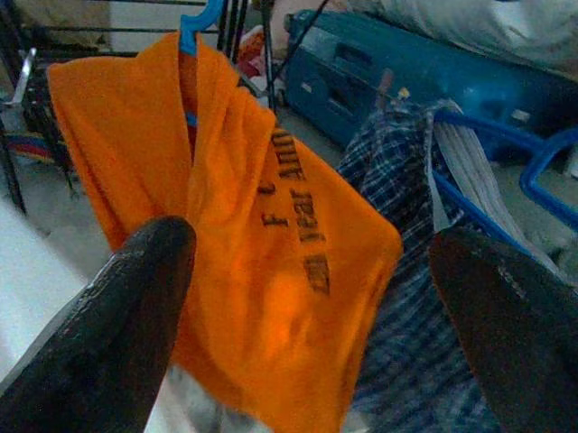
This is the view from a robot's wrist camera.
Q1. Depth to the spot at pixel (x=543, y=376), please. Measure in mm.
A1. 62 millimetres

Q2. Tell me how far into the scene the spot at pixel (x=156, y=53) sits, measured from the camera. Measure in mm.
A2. 288 millimetres

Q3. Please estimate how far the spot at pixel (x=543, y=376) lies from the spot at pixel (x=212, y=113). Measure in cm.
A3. 25 centimetres

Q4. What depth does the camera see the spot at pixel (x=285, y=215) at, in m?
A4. 0.29 metres

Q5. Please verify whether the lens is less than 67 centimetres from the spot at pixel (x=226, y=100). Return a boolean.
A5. true

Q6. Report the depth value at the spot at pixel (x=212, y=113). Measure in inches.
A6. 10 inches

